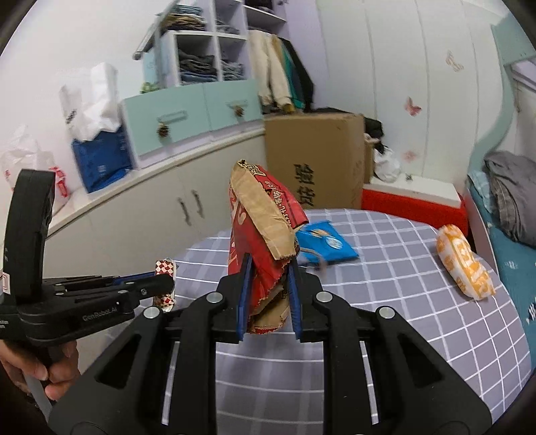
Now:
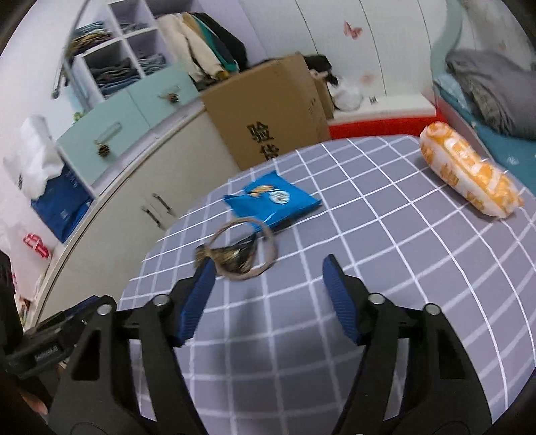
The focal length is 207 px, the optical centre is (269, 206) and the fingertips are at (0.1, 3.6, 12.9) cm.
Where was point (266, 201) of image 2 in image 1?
[324, 243]
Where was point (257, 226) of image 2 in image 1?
[316, 259]
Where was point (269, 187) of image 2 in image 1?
[326, 233]
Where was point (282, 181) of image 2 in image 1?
[334, 231]
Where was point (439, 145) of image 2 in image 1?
[449, 241]
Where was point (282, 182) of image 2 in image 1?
[334, 232]
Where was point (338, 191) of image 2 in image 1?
[372, 252]
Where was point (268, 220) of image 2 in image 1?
[325, 257]
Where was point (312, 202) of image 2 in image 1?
[353, 254]
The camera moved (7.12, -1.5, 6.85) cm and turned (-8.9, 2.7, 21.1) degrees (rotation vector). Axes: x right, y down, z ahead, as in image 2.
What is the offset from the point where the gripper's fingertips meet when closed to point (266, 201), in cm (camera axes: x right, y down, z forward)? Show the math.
Same point in image 1: (324, 243)
Lens distortion: small
Corrected for the turn = (324, 243) rotated by (8.9, -2.7, -21.1) degrees = (317, 191)
Disparity in x = 317 - 266 = 51 px
Pixels from centre = 317 - 269 = 48 px
Depth = (focal length * move right - pixels from centre * move ahead) / disparity = (207 * 7.12 - 48 * 6.85) / 51 = (1473.84 - 328.8) / 51 = 1145.04 / 51 = 22.5 cm
Right of the camera = (x - centre x) * depth / focal length = (266 - 269) * 22.5 / 207 = -0.3 cm
Down from the camera = (y - centre y) * depth / focal length = (201 - 206) * 22.5 / 207 = -0.5 cm
Offset = (right, down, depth) - fingertips = (-0.3, -0.5, 22.5) - (0.1, 3.6, 12.9) = (-0.4, -4.1, 9.6) cm
Would closing now pinch that exact spot? no
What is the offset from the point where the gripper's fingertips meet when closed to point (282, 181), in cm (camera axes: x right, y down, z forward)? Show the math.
Same point in image 1: (334, 231)
Lens distortion: too large to triangulate
Estimated depth: about 24.7 cm
Right of the camera = (x - centre x) * depth / focal length = (282 - 269) * 24.7 / 207 = 1.6 cm
Down from the camera = (y - centre y) * depth / focal length = (181 - 206) * 24.7 / 207 = -3.0 cm
Offset = (right, down, depth) - fingertips = (1.6, -3.0, 24.7) - (0.1, 3.6, 12.9) = (1.5, -6.6, 11.8) cm
Would closing now pinch that exact spot? no
